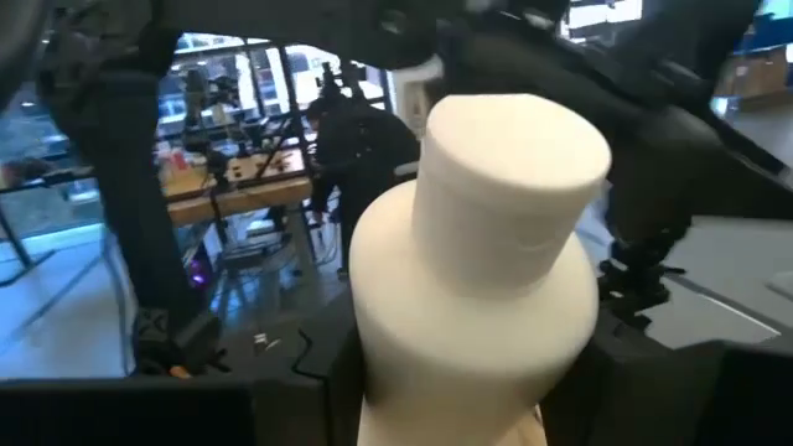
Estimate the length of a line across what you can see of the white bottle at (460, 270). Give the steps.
True size ≈ 4.9 cm
Endpoints: (350, 270), (591, 270)
Size in the image = 591 - 350 = 241 px
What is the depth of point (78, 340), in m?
2.393
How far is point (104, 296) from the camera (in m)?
2.862
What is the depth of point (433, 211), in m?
0.065
